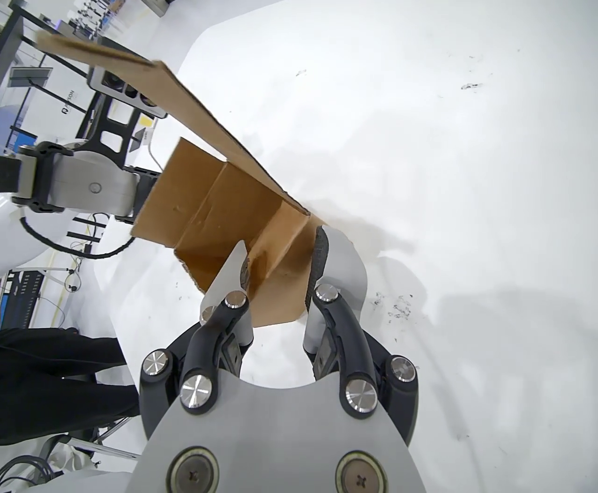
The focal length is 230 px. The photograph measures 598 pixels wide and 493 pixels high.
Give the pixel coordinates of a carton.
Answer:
(210, 200)

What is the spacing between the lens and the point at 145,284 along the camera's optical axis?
35.8cm

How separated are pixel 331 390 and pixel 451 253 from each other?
127 millimetres

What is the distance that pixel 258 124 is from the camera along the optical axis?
0.283m

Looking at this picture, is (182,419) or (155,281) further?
(155,281)

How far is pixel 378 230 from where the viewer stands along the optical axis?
0.167 metres

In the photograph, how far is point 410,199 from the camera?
0.157 m

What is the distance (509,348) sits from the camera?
108mm

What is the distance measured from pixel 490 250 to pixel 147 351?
390mm

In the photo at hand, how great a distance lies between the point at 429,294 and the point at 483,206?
0.066m

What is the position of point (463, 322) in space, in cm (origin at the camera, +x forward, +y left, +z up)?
(12.4, -11.0, -4.5)

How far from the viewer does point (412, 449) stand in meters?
0.124

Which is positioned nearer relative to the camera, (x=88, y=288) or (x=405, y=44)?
(x=405, y=44)

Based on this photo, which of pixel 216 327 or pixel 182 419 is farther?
pixel 216 327

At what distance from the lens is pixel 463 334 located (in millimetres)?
123

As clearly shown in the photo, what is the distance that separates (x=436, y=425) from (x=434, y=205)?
0.442 feet

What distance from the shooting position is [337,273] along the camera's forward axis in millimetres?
93

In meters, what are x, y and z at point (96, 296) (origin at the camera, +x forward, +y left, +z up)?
(2.182, 1.745, -0.484)
